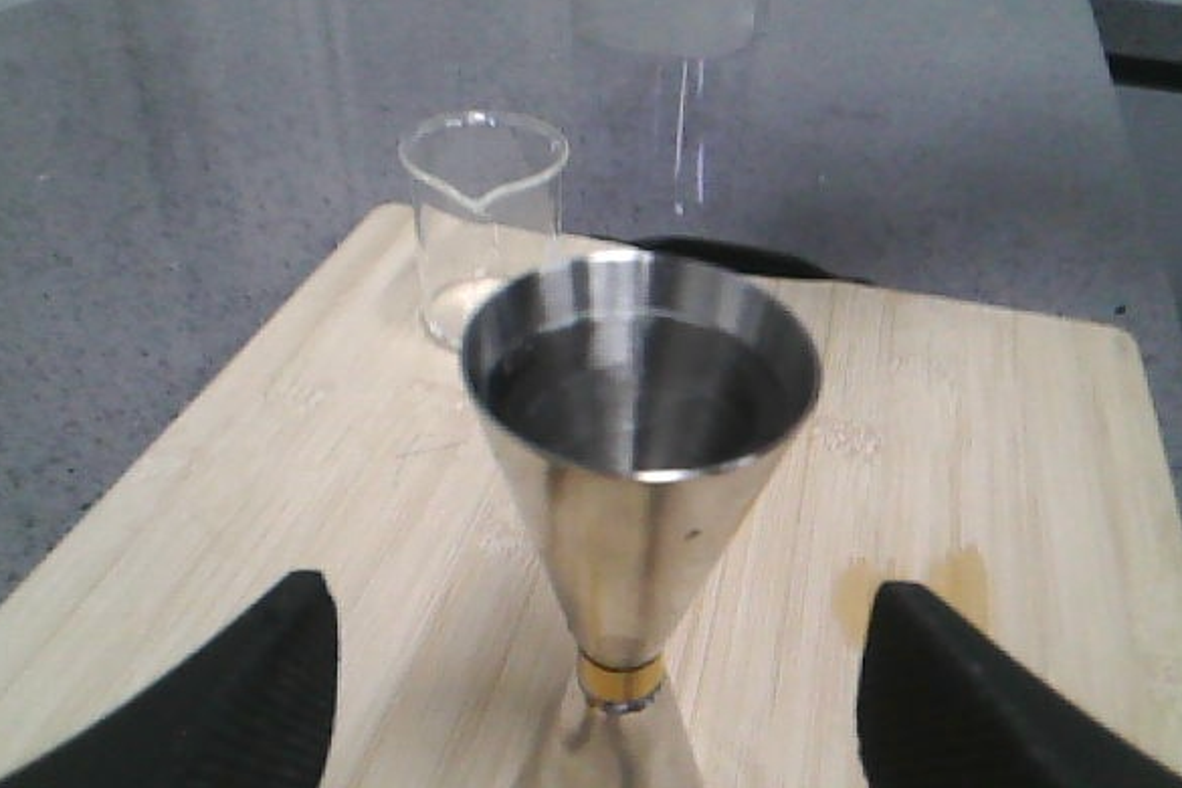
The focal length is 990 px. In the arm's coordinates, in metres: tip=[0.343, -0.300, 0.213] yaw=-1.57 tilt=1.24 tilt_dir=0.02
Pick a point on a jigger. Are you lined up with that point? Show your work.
Jigger: pixel (635, 504)
Going straight down, the gripper lands: below the image
Gap right in the image ~ 0.004 m
Gap up in the image ~ 0.012 m
Image right, in the arm's axes = (cos(yaw), sin(yaw)) = (cos(-1.57), sin(-1.57)) = (0.001, -1.000)
Image up, in the arm's axes = (-sin(yaw), cos(yaw)) = (1.000, 0.001)
Move = gap right * image right + gap up * image up = 0.004 * (0.001, -1.000) + 0.012 * (1.000, 0.001) = (0.012, -0.004) m
Goal = tip + move = (0.343, -0.300) + (0.012, -0.004) = (0.355, -0.304) m
Length of the move = sqrt(0.012**2 + (-0.004)**2) = 0.013 m
Lined up (within 0.02 m)? 0.013 < 0.02, so yes
